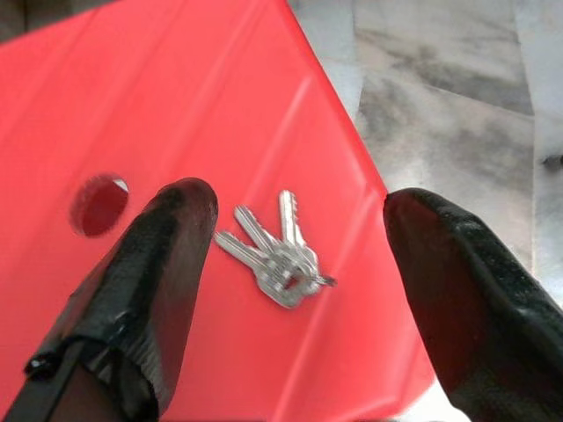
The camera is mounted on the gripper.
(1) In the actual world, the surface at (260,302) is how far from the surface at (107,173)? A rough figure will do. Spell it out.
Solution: Three inches
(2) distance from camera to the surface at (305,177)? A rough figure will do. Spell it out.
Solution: Six inches
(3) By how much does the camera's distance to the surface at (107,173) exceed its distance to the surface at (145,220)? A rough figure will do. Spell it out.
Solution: Three inches
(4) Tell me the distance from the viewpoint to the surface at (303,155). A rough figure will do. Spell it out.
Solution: Six inches
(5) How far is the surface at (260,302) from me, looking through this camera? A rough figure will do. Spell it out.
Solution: Five inches
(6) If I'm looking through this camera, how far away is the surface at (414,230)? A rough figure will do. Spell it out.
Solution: Three inches
